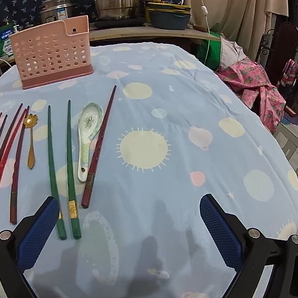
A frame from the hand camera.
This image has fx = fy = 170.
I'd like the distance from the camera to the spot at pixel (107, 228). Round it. I'd say 15 centimeters.
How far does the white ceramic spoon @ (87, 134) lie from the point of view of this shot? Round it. It's about 23 centimeters away.
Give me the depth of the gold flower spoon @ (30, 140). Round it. About 22 centimeters from the camera.
